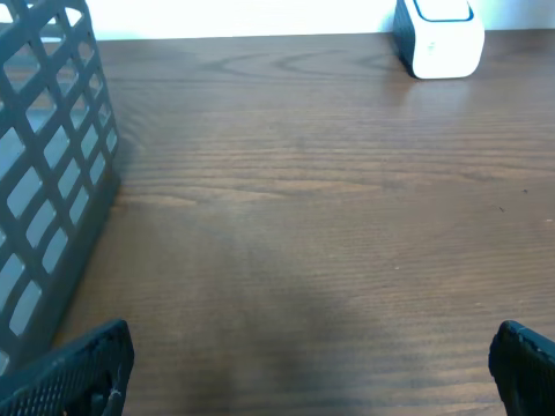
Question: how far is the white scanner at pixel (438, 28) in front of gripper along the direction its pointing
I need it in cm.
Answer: Only counting the approach direction, the white scanner at pixel (438, 28) is forward of the fingertip plane by 40.6 centimetres.

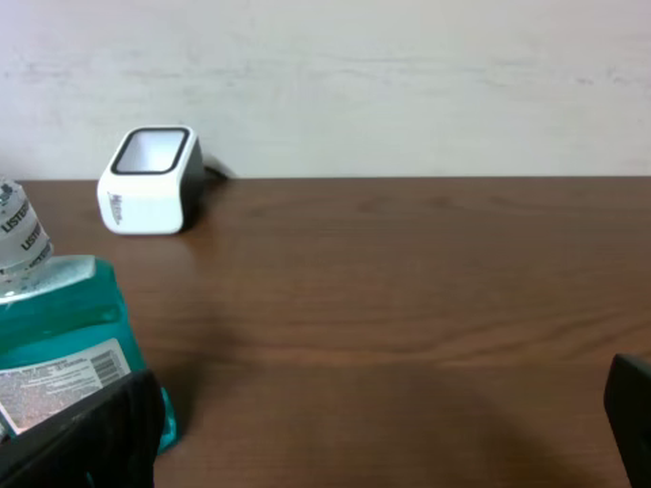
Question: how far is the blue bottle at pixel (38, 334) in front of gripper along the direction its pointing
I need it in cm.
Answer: Only counting the approach direction, the blue bottle at pixel (38, 334) is forward of the fingertip plane by 8.9 centimetres.

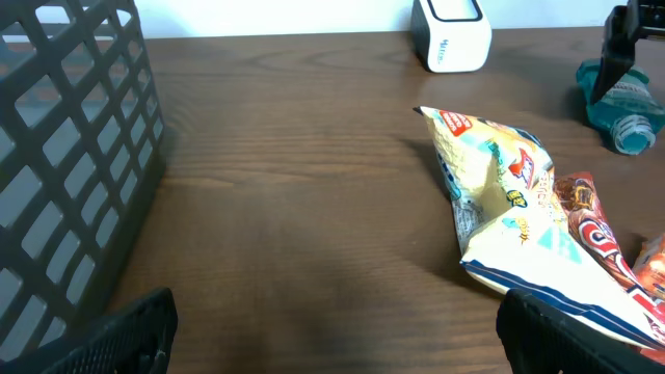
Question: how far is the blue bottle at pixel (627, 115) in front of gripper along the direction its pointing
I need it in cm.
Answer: Only counting the approach direction, the blue bottle at pixel (627, 115) is forward of the fingertip plane by 28.1 centimetres.

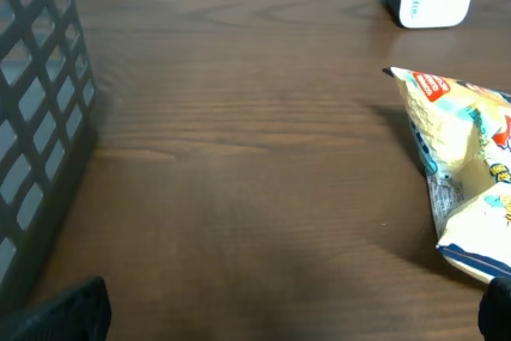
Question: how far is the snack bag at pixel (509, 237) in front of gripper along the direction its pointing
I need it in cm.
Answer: Only counting the approach direction, the snack bag at pixel (509, 237) is forward of the fingertip plane by 7.7 centimetres.

